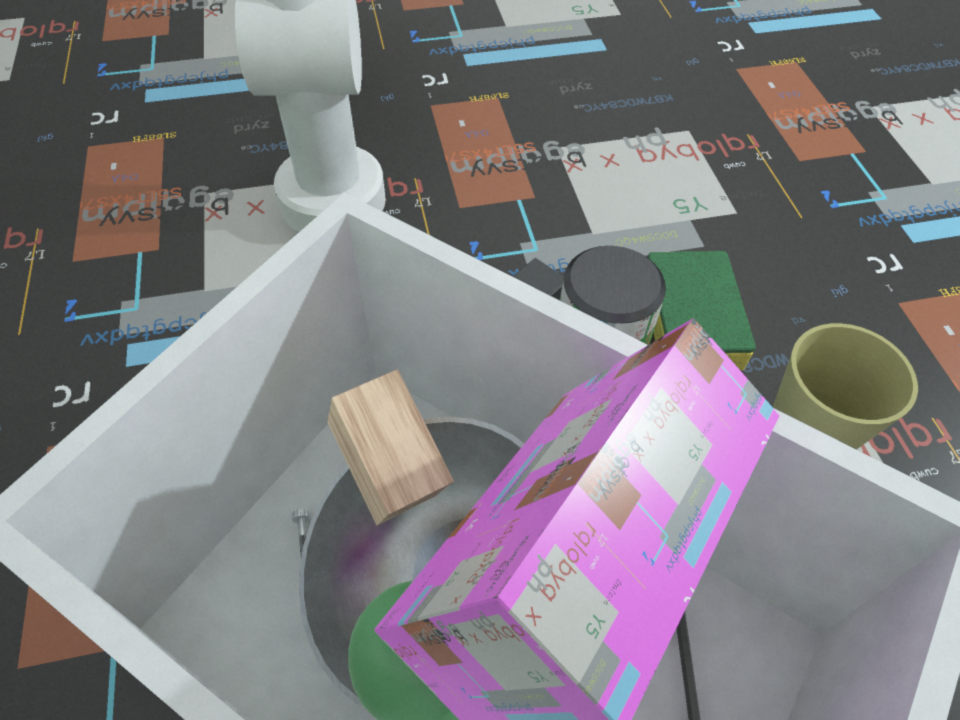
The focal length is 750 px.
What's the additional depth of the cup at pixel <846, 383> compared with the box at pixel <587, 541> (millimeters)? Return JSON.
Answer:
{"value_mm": 281}
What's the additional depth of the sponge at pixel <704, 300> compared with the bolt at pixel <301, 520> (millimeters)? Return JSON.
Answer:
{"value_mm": 91}
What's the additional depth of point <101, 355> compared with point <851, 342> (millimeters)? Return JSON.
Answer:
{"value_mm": 80}
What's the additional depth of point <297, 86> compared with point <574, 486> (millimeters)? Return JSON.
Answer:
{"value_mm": 294}
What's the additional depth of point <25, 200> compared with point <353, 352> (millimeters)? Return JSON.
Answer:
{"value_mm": 155}
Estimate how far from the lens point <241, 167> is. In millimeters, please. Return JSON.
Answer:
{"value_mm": 719}
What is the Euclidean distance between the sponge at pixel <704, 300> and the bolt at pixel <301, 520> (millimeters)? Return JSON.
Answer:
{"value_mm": 346}
